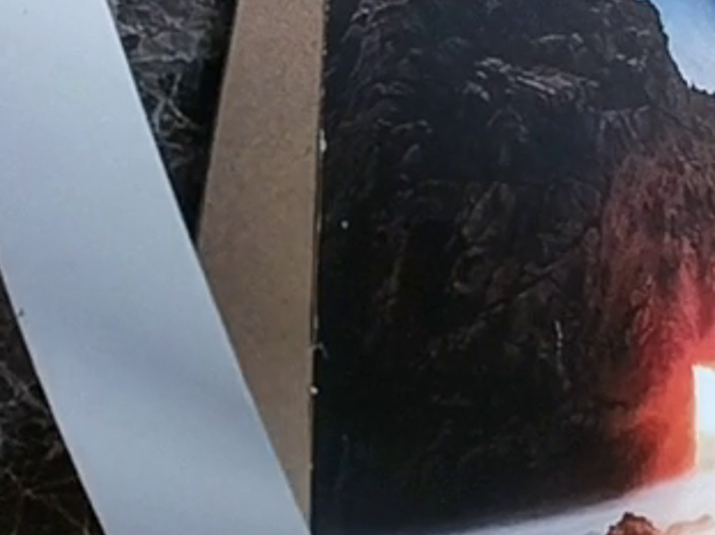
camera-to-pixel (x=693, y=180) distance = 235 millimetres
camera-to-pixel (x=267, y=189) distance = 152 millimetres
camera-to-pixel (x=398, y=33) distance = 172 millimetres
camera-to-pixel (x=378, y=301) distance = 164 millimetres
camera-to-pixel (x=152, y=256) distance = 140 millimetres
